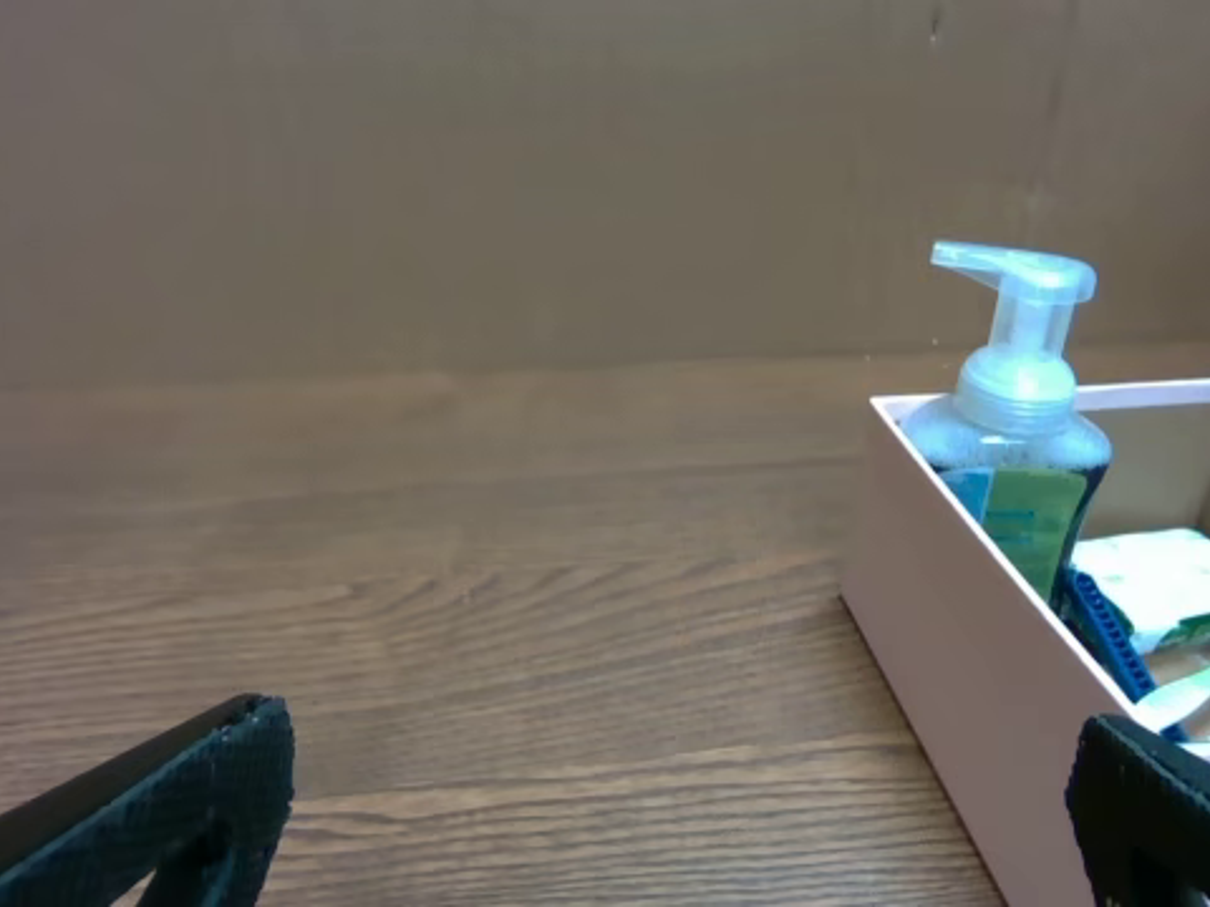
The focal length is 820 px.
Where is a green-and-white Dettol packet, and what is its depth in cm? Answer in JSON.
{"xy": [1188, 595], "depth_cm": 34.9}
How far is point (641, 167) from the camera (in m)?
0.56
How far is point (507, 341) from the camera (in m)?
0.60
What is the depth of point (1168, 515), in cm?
39.8
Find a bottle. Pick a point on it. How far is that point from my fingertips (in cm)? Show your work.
Where the fingertips would meet: at (669, 745), depth ≈ 9.5 cm
Bottle: at (1019, 454), depth ≈ 30.5 cm
Forward = object depth − fingertip depth = 30.5 − 9.5 = 21.0 cm
Right of the fingertips ≈ 12.9 cm
Down from the fingertips ≈ -3.4 cm
Straight-line distance = √(forward² + right² + down²) = √(21.0² + 12.9² + (-3.4)²) = 24.9 cm
